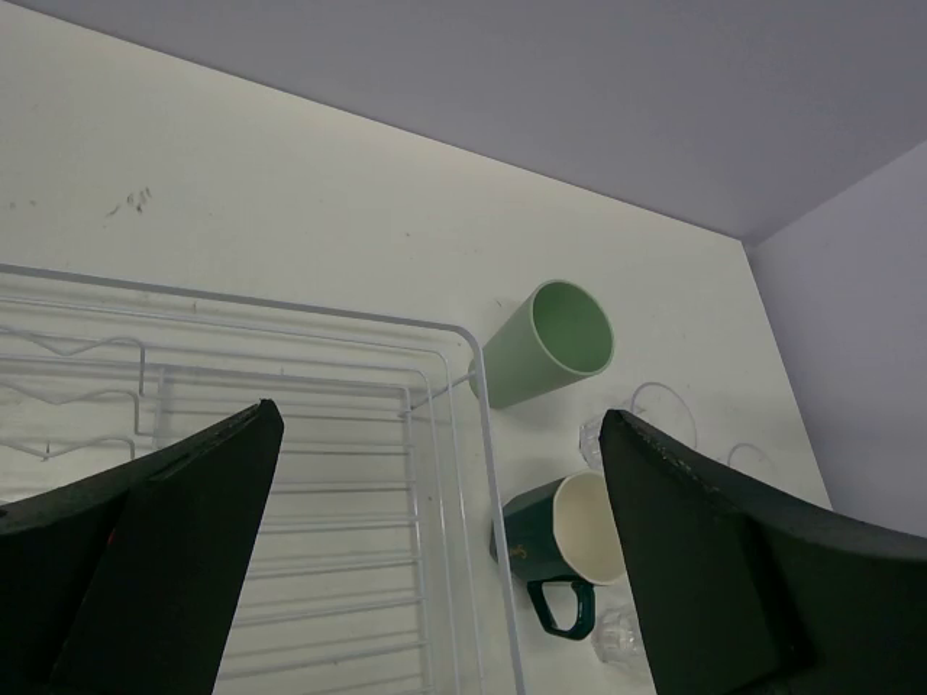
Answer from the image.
depth reading for the pale green tumbler - 455mm
left or right the pale green tumbler - Right
the mug at pixel 561,535 lateral side - Right
depth to the mug at pixel 561,535 - 406mm
